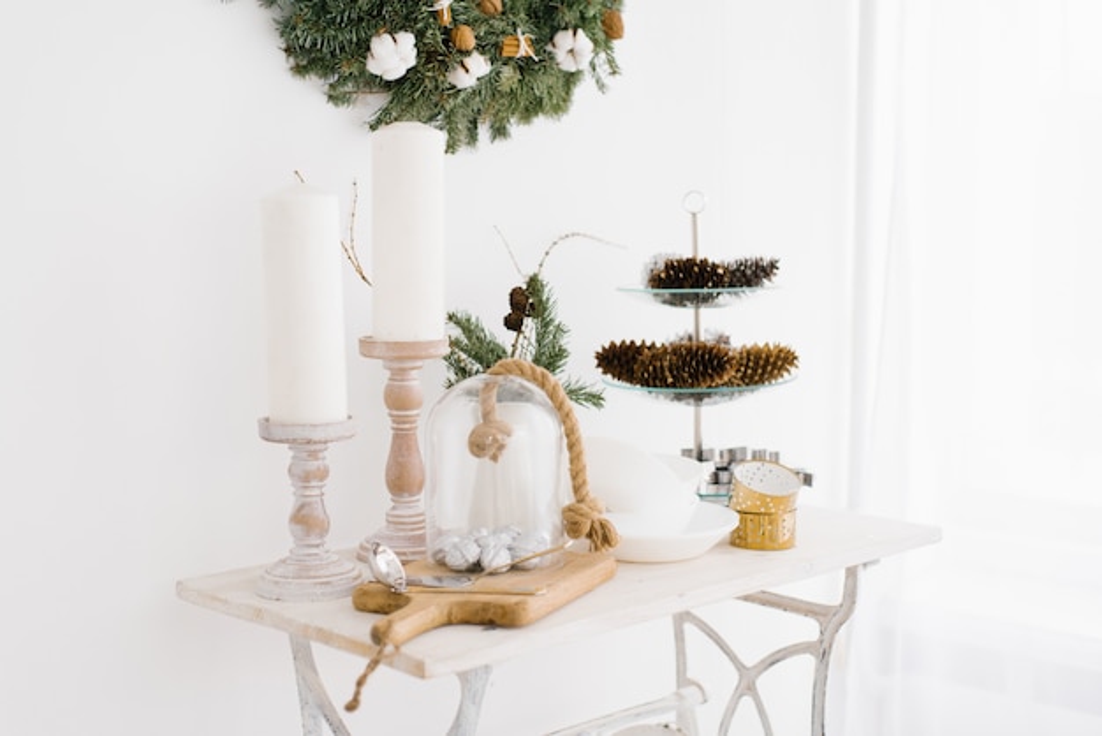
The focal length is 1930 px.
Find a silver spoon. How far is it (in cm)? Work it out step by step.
Pixel: (456, 581)
Edges: (372, 571), (546, 588)
Size in the image = sqrt((546 - 372)**2 + (588 - 571)**2) = 175 px
True size ~ 15.4 cm
Depth = focal length * true size / size in the image = 1930 * 15.4 / 175 = 169.8 cm
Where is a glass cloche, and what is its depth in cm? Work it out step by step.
Pixel: (495, 476)
Edges: (493, 571), (495, 375)
Size in the image = sqrt((495 - 493)**2 + (571 - 375)**2) = 196 px
True size ~ 18.6 cm
Depth = focal length * true size / size in the image = 1930 * 18.6 / 196 = 183.2 cm
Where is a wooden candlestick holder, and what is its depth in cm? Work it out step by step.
Pixel: (402, 444)
Edges: (402, 560), (404, 342)
Size in the image = sqrt((404 - 402)**2 + (560 - 342)**2) = 218 px
True size ~ 21.5 cm
Depth = focal length * true size / size in the image = 1930 * 21.5 / 218 = 190.3 cm
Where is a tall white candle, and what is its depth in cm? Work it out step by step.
Pixel: (303, 307)
Edges: (298, 185), (310, 423)
Size in the image = sqrt((310 - 298)**2 + (423 - 185)**2) = 238 px
True size ~ 21.8 cm
Depth = focal length * true size / size in the image = 1930 * 21.8 / 238 = 176.8 cm
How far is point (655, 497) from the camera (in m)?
1.926
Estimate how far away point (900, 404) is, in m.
2.534
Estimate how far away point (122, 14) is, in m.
1.865
